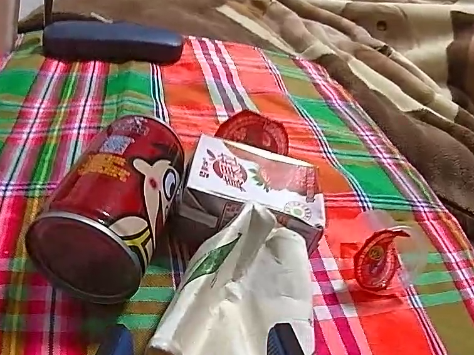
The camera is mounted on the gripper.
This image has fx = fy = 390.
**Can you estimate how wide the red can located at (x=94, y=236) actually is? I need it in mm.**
around 46 mm

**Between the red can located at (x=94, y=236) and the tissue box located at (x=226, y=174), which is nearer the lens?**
the red can

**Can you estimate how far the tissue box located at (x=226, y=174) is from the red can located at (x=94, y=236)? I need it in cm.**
around 8.2 cm

